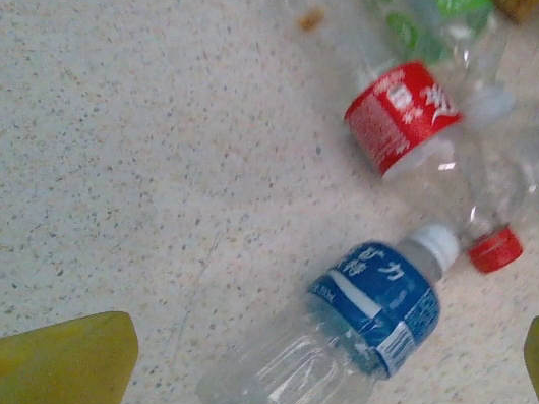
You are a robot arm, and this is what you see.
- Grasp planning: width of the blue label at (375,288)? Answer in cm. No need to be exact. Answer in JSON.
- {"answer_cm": 6}
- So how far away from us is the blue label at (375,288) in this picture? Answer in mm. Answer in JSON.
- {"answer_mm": 198}
